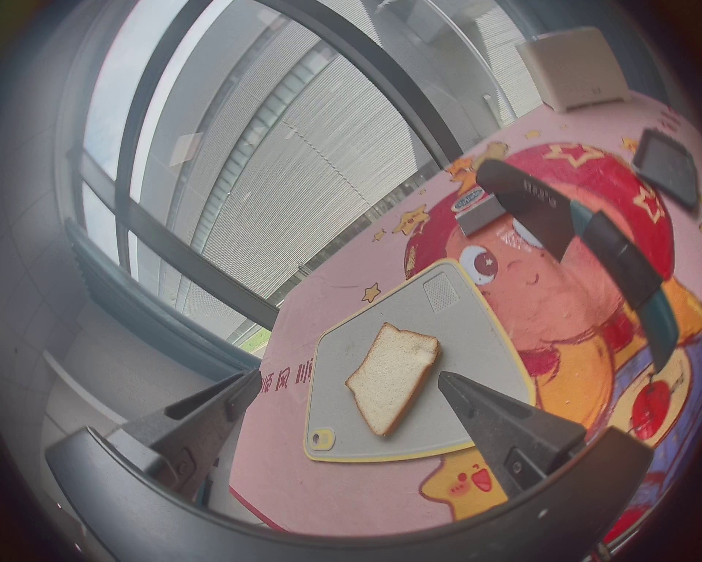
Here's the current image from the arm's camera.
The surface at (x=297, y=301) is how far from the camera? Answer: Approximately 0.525 metres.
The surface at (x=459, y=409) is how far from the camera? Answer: Approximately 0.074 metres.
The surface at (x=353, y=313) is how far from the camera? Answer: Approximately 0.308 metres.
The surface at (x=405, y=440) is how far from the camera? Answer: Approximately 0.133 metres.
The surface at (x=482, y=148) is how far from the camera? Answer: Approximately 0.304 metres.
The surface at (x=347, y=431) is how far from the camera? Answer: Approximately 0.176 metres.
